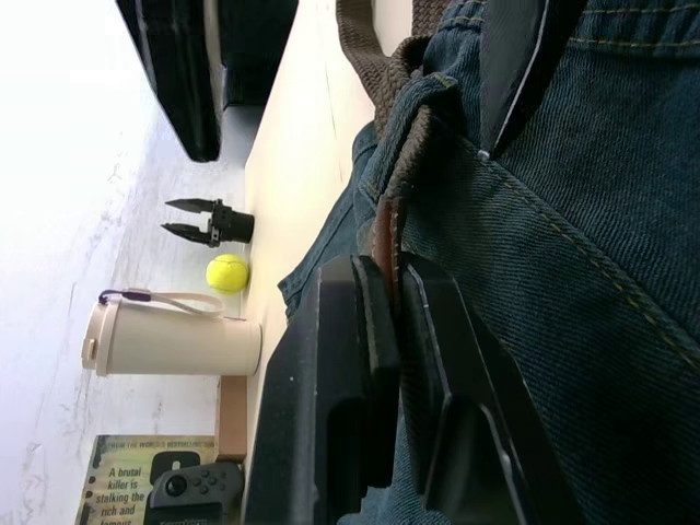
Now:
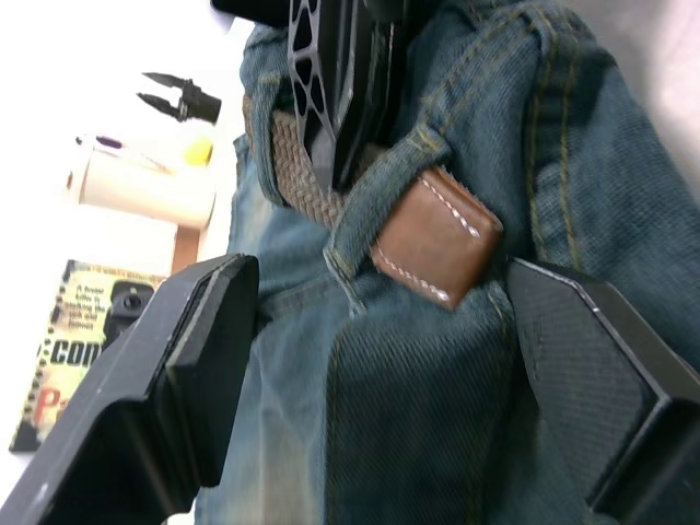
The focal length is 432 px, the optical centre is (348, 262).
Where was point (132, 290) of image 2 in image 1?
[175, 465]
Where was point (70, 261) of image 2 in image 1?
[100, 438]
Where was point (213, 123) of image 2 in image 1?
[248, 242]
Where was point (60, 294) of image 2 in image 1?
[89, 487]
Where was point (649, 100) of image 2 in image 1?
out of view
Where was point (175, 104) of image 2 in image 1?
[205, 229]
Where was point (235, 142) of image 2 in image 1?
[283, 280]
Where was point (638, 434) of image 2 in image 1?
on the gripper
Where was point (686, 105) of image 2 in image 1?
out of view
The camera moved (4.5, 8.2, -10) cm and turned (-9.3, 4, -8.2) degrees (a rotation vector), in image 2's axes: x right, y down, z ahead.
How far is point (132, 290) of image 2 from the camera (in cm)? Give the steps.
Same point in image 1: (175, 465)
Lens distortion: small
Corrected for the turn = (175, 465) rotated by (9.3, -4, 8.2) degrees = (128, 362)
Disparity in y = 362 - 290 = 72 px
Pixels from centre = 362 - 262 = 100 px
Depth = (focal length * move down - pixels from centre * move ahead) / disparity = (432 * 8.2 - 100 * (-10)) / 72 = (3542.4 - (-1000)) / 72 = 4542.4 / 72 = 63.1 cm
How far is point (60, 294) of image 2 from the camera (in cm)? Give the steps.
Same point in image 1: (89, 487)
Lens distortion: small
Corrected for the turn = (89, 487) rotated by (9.3, -4, 8.2) degrees = (39, 373)
Disparity in y = 373 - 294 = 79 px
Pixels from centre = 373 - 262 = 111 px
Depth = (focal length * move down - pixels from centre * move ahead) / disparity = (432 * 8.2 - 111 * (-10)) / 79 = (3542.4 - (-1110)) / 79 = 4652.4 / 79 = 58.9 cm
